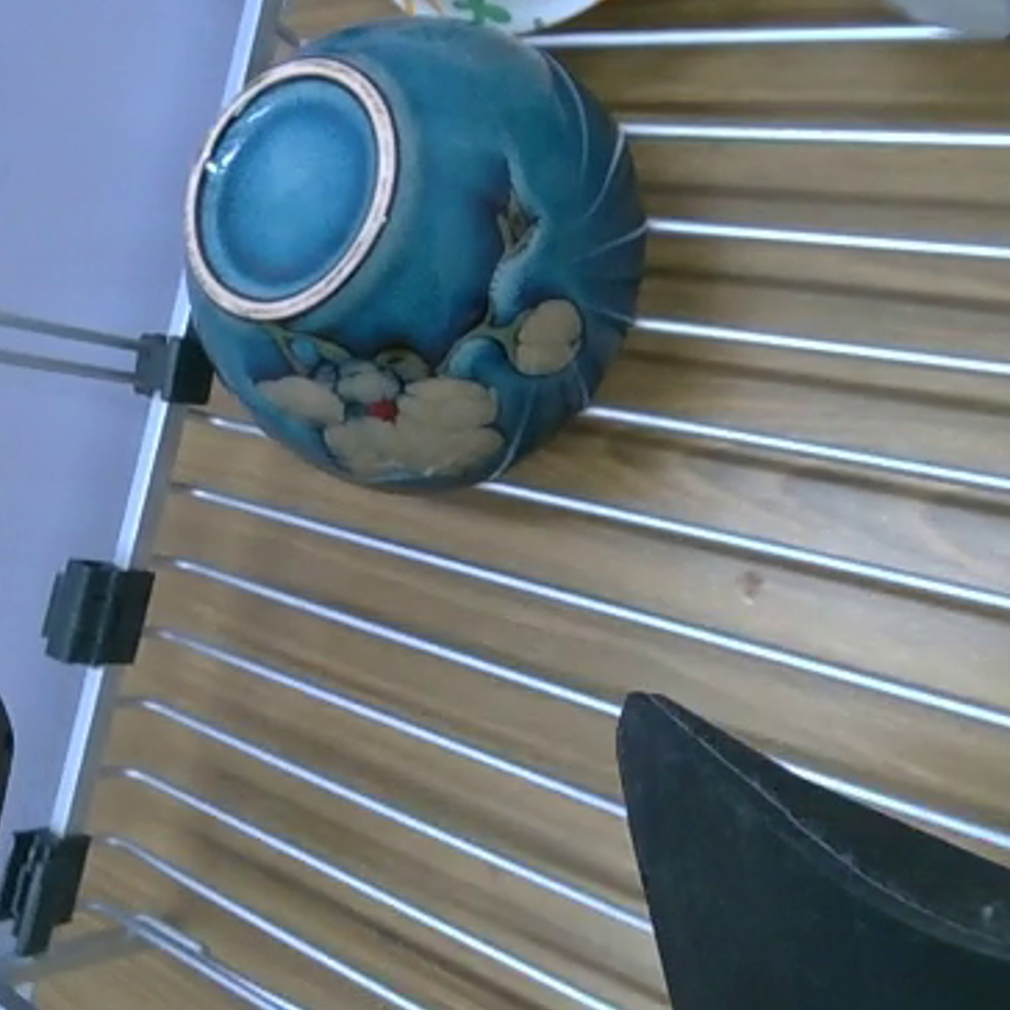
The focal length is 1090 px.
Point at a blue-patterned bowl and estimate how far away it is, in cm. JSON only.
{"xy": [414, 217], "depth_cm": 23.4}
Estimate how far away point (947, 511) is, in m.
0.267
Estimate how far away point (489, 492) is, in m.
0.339
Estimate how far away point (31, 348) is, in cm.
35.6
